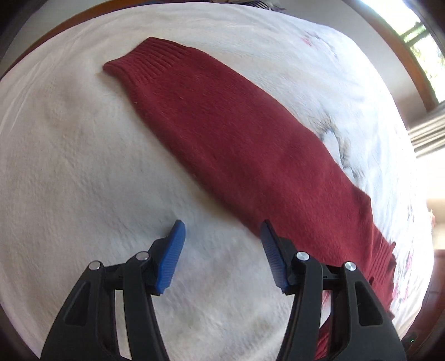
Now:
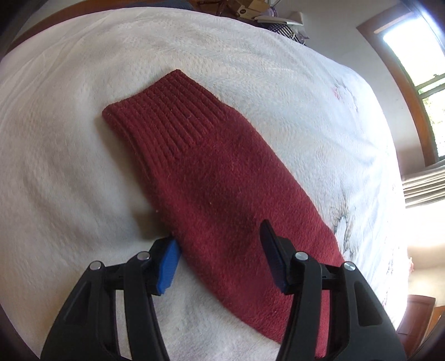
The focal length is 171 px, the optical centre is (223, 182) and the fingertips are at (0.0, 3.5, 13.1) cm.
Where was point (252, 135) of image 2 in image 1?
[209, 59]
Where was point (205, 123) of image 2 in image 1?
[173, 58]
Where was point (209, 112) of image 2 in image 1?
[174, 51]
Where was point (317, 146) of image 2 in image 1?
[281, 70]
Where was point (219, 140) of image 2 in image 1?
[184, 65]
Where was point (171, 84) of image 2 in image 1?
[146, 44]
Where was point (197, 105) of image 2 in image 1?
[165, 50]
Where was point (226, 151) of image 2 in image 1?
[191, 70]
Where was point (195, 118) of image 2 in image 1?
[165, 56]
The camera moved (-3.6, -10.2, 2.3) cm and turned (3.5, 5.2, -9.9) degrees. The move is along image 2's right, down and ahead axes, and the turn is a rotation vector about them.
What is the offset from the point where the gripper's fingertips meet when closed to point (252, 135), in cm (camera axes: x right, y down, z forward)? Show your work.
Same point in image 1: (209, 59)
Lens distortion: too large to triangulate
Depth ≈ 15.0 cm
Right of the camera ≈ 2.6 cm
Down from the camera ≈ -4.3 cm
From the fingertips = (right, down, depth) - fingertips = (2.6, -4.3, 15.0) - (0.0, 3.5, 13.1) = (2.6, -7.8, 1.9) cm
Would the fingertips close on that exact spot? no
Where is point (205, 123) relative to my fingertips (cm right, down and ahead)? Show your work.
Same point in image 1: (173, 58)
Lens distortion: too large to triangulate
Depth ≈ 13.8 cm
Right of the camera ≈ -1.5 cm
Down from the camera ≈ -5.0 cm
From the fingertips = (right, down, depth) - fingertips = (-1.5, -5.0, 13.8) - (0.0, 3.5, 13.1) = (-1.5, -8.5, 0.7) cm
Would the fingertips close on that exact spot? no
